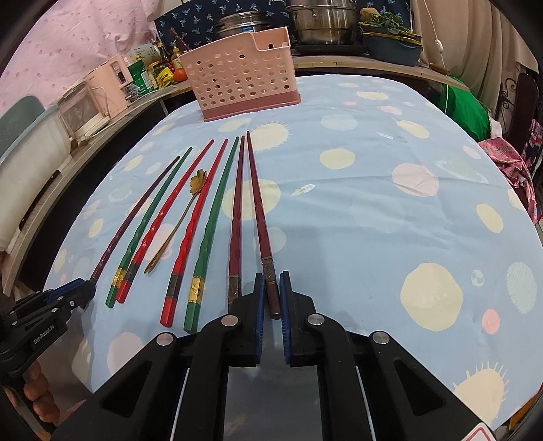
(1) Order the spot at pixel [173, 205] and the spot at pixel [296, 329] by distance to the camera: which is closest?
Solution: the spot at pixel [296, 329]
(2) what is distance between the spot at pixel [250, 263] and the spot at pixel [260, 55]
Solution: 307 mm
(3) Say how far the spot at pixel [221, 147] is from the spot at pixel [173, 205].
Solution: 100 mm
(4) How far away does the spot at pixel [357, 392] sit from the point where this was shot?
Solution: 39 mm
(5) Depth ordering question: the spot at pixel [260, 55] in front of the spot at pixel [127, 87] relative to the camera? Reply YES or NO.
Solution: YES
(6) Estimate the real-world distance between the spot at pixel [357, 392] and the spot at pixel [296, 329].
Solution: 35 mm
